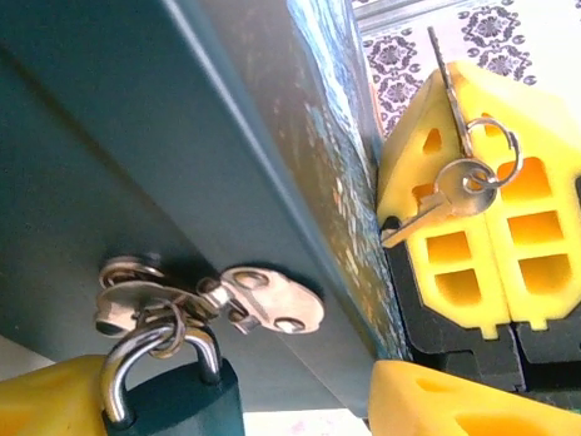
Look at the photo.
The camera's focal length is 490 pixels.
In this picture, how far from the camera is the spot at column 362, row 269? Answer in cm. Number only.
8.9
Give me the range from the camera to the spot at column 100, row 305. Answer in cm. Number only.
7.5
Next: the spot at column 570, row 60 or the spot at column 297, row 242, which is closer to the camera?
spot at column 297, row 242
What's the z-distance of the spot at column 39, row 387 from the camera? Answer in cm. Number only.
7.4
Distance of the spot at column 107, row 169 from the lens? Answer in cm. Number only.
5.4
